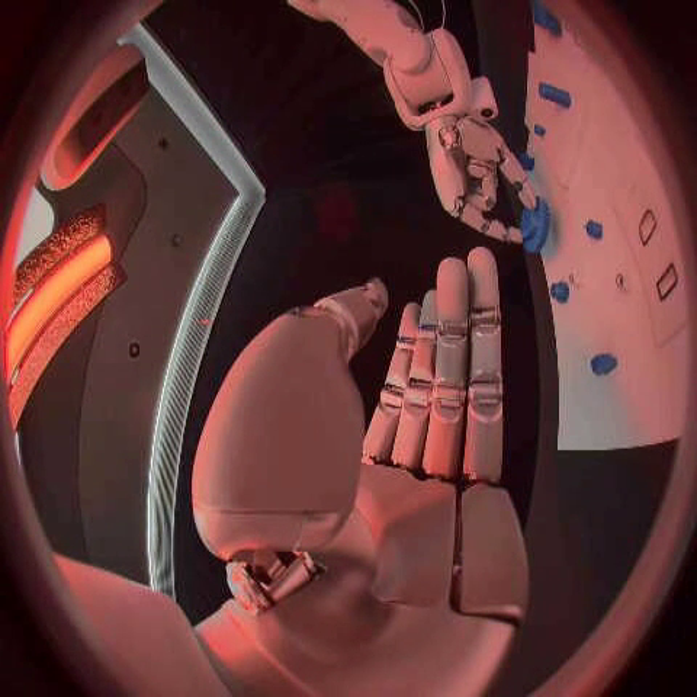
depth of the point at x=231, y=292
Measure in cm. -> 119.8 cm
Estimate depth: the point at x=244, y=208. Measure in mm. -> 1379 mm
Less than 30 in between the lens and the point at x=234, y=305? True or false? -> false
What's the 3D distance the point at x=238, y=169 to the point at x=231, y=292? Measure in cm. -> 102.1 cm
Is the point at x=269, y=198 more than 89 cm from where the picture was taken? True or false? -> true
